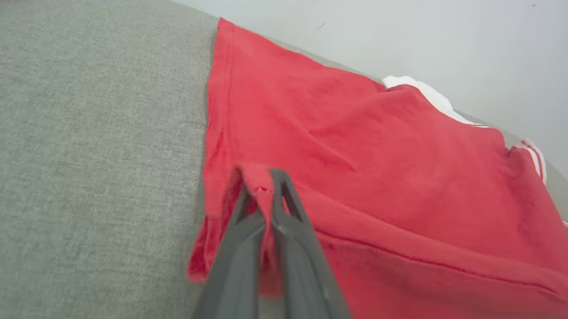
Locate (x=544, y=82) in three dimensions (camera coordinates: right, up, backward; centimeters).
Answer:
(63.7, 18.8, -75.7)

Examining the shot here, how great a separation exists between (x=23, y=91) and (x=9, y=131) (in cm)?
3.2

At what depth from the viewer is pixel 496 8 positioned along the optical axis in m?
0.612

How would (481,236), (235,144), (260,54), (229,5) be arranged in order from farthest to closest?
(229,5) → (260,54) → (481,236) → (235,144)

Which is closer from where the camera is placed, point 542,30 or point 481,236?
point 481,236

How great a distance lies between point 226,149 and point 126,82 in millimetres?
83

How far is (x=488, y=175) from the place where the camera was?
1.098 feet

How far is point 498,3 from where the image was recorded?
606 millimetres

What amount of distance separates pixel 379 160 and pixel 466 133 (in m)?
0.200

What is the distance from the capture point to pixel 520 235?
28.7 centimetres

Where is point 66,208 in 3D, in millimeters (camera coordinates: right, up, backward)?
(-98, -22, -123)

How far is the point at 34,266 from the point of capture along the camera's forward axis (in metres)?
0.105

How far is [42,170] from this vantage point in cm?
12.9

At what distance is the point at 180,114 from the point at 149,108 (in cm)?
2.0

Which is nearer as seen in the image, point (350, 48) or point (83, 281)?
point (83, 281)

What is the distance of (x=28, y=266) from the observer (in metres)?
0.104

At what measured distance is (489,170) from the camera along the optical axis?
0.345m

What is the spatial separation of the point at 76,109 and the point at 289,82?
175mm

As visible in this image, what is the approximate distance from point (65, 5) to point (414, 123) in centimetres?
35.1

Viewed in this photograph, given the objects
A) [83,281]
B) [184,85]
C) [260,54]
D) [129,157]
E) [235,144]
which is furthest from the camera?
[260,54]

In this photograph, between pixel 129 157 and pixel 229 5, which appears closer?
pixel 129 157

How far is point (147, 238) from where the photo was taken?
13.1 centimetres

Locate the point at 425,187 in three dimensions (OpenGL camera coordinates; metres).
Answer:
(0.120, -0.024, -0.258)
